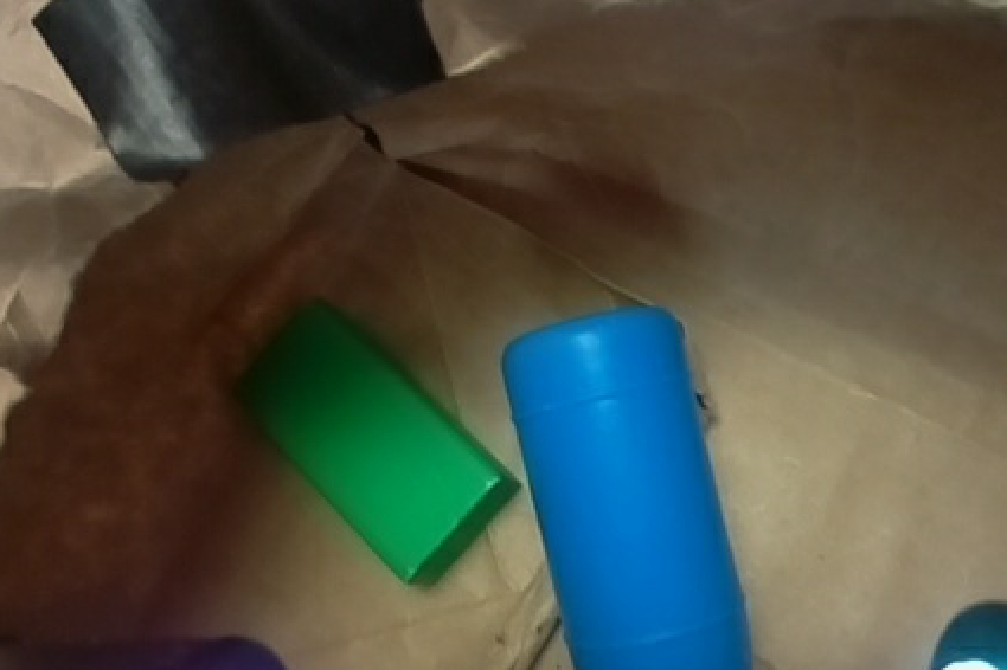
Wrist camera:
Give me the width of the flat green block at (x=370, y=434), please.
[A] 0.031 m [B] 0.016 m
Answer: [A] 0.031 m
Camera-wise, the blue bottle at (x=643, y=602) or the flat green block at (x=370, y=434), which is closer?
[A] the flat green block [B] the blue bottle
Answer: [B] the blue bottle
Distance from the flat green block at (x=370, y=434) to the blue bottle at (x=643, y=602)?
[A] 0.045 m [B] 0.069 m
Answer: [B] 0.069 m
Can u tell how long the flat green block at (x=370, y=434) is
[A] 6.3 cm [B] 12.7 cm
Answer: [A] 6.3 cm
